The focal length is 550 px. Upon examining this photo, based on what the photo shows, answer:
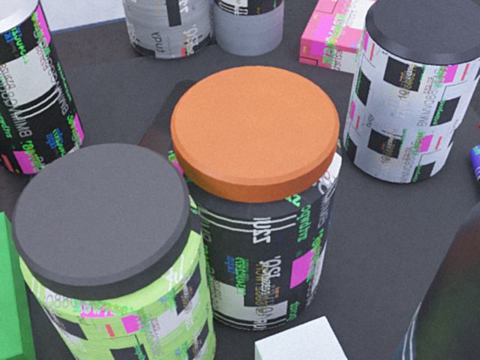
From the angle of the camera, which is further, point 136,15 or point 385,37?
point 136,15

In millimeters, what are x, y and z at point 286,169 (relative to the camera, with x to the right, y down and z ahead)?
(18, -4, 216)

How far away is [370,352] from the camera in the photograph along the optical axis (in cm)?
30.5

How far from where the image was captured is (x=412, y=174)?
369 mm

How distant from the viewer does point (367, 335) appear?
1.022 feet

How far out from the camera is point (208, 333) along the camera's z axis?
0.887 feet

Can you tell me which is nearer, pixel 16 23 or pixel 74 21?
pixel 16 23

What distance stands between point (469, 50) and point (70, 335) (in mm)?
247

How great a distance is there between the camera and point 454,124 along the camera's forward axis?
0.344 metres

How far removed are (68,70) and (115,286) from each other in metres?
0.325

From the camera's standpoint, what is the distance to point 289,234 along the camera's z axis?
240 millimetres

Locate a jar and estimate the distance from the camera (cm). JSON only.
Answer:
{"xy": [117, 255], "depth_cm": 19.0}

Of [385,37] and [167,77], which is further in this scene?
[167,77]

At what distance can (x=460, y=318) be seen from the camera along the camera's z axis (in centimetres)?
11.9

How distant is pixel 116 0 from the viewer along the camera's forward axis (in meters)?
1.586

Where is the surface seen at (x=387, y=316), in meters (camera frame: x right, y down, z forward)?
(0.086, 0.079, 0.318)

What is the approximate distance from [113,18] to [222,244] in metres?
1.515
